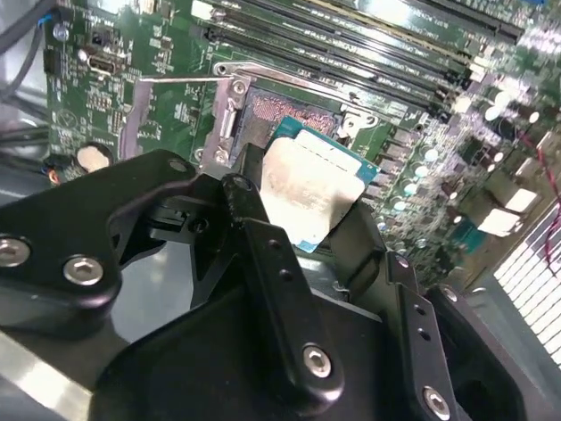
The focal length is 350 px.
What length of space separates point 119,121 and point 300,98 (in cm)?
11.3

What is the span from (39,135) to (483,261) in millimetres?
319

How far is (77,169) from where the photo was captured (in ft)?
0.774

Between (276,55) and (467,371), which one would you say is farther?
(276,55)

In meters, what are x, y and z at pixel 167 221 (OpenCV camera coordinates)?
(-0.033, 0.003, 0.103)

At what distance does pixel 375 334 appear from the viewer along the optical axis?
3.48 inches

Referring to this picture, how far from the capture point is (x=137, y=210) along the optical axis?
8.7 centimetres

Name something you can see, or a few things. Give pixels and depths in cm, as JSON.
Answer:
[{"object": "cpu", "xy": [308, 186], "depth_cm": 14.6}]

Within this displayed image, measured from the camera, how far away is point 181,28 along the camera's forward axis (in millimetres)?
189

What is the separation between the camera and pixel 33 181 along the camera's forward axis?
251 mm

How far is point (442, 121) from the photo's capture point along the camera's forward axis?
0.203m

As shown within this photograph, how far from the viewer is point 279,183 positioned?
14.4 centimetres

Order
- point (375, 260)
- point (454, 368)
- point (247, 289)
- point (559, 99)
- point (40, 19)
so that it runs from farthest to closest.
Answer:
point (559, 99) > point (40, 19) > point (375, 260) > point (454, 368) > point (247, 289)

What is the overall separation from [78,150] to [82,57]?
0.065m

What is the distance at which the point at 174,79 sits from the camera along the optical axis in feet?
0.659

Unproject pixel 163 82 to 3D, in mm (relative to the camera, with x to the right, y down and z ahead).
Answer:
(-68, -75, 204)

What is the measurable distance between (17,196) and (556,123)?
1.144 feet

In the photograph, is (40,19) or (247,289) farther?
(40,19)
